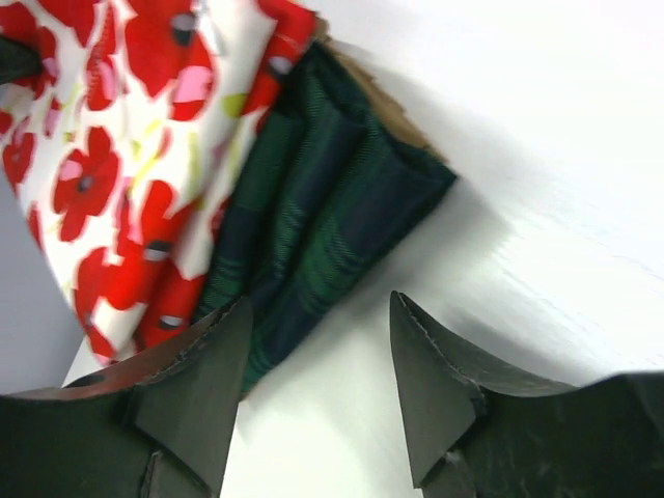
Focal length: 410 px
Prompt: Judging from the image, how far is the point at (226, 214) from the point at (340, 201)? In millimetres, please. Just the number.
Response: 48

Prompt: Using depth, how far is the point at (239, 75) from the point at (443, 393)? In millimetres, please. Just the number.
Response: 121

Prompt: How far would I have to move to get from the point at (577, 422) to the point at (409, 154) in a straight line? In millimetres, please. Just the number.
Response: 118

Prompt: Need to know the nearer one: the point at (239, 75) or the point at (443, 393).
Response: point at (443, 393)

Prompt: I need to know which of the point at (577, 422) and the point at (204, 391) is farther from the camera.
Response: point at (204, 391)

